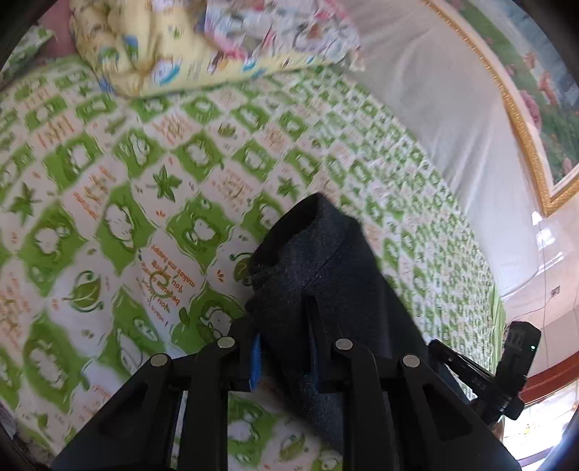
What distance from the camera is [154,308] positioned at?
0.337 feet

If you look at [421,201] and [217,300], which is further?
[421,201]

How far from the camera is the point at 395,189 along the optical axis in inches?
13.89

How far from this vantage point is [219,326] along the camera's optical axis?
12.0 cm

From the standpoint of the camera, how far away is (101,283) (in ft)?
0.29

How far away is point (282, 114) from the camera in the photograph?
9.94 inches

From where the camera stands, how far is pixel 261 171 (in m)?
0.20

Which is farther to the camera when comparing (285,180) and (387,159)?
(387,159)

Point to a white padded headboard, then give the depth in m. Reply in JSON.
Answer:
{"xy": [434, 91], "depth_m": 0.342}

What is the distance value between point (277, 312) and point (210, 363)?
4.6cm

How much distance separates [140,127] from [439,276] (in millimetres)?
497

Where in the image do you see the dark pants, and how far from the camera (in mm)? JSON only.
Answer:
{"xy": [318, 254], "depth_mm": 132}

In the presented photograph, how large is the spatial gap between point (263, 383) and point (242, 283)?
6.6 centimetres

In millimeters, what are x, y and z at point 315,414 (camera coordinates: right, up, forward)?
(18, -98, 98)

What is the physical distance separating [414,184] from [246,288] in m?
0.45

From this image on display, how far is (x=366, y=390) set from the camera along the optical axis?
0.05m

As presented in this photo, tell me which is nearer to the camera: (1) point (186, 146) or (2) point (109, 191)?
(2) point (109, 191)

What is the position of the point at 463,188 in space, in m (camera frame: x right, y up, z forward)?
(0.515, 0.156, 0.473)

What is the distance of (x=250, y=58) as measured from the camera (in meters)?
0.18
